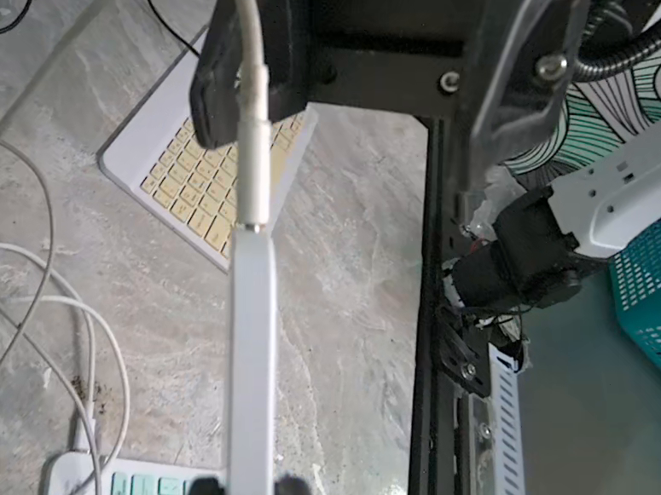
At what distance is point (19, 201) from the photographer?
0.351m

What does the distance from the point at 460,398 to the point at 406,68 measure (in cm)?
43.7

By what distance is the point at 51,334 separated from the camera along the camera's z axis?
33.3 centimetres

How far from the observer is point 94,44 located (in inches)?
17.67

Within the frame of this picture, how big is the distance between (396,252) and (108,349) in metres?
0.332

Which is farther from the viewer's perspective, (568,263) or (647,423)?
(647,423)

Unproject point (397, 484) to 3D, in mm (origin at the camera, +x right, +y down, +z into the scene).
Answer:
(46, 167, 477)

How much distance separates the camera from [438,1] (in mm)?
178

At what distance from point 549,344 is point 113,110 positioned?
0.556 meters

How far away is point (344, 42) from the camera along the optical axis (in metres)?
0.195

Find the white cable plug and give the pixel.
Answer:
(253,154)

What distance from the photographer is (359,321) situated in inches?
20.79

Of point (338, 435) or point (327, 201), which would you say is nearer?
point (338, 435)

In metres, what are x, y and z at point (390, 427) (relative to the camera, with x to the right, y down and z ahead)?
(0.043, 0.133, 0.496)

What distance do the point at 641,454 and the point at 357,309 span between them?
435 millimetres

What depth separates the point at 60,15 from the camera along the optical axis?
1.430ft

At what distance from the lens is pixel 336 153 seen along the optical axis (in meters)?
0.615

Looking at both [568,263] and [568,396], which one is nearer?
[568,263]
